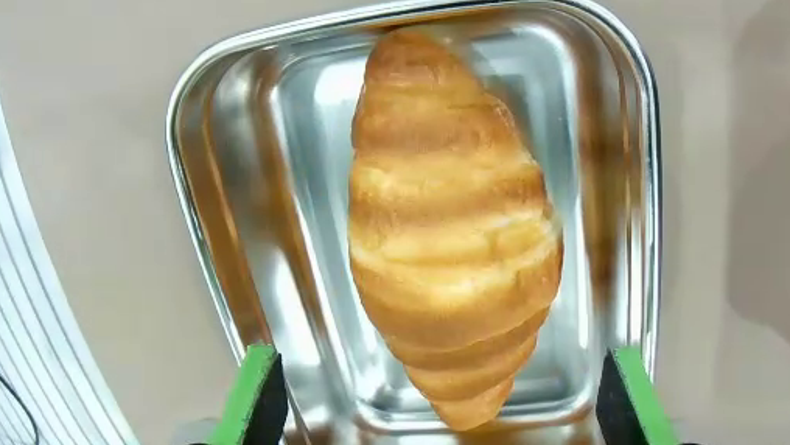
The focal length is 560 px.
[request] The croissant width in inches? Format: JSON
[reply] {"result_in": 2.5}
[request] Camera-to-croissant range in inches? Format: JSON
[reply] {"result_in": 6.1}
